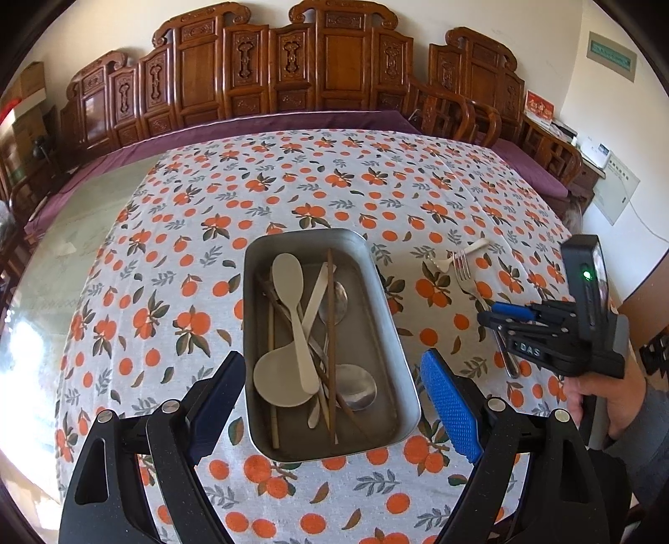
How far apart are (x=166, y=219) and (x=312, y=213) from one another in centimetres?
24.5

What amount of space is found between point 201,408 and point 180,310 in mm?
225

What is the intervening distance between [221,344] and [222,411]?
169 mm

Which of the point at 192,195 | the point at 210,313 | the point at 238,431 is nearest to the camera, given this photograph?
the point at 238,431

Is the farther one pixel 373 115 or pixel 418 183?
pixel 373 115

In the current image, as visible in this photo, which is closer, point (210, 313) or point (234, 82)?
point (210, 313)

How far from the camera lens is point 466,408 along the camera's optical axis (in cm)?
7.4

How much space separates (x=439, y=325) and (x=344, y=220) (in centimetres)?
19.2

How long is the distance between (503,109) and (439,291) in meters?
1.58

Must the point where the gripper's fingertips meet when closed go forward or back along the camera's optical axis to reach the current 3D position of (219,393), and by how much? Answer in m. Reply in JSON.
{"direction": "back", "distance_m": 0.044}

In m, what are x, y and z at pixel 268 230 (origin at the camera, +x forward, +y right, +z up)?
(0.338, -0.090, 0.074)

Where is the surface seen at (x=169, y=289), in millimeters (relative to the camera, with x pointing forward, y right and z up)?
(272, -204, -6)

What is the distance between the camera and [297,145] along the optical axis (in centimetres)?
50.9

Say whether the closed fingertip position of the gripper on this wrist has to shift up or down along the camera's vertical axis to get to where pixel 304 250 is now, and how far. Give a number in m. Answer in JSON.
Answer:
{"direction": "up", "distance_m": 0.072}

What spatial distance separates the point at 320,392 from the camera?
21.0cm

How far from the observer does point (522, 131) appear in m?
1.06

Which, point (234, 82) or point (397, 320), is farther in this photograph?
point (234, 82)

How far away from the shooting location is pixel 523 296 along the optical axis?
297mm

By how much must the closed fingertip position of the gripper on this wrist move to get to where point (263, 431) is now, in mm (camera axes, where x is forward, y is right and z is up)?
(44, -56, -81)

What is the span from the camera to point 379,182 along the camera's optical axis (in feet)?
1.41

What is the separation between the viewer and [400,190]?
16.46 inches

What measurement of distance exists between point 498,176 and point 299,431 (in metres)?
0.69

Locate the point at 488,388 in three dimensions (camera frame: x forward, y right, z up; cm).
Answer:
(22.1, 16.4, -11.0)

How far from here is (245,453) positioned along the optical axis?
0.583 ft

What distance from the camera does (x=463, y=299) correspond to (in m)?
0.29

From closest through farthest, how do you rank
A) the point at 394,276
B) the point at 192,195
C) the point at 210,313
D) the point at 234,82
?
the point at 210,313 → the point at 394,276 → the point at 192,195 → the point at 234,82

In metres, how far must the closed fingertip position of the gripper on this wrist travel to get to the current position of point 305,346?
0.10
